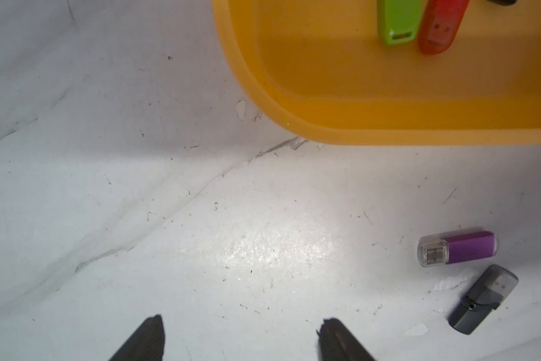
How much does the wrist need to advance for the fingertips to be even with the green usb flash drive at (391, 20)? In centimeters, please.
9.5 cm
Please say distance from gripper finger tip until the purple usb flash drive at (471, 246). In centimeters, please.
17.2 cm
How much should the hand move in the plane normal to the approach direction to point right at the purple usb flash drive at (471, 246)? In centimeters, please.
Right by 15.4 cm, down by 2.2 cm
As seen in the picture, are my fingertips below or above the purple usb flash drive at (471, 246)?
Below
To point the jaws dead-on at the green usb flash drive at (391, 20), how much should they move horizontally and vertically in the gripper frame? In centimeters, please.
Right by 7.7 cm, up by 10.3 cm
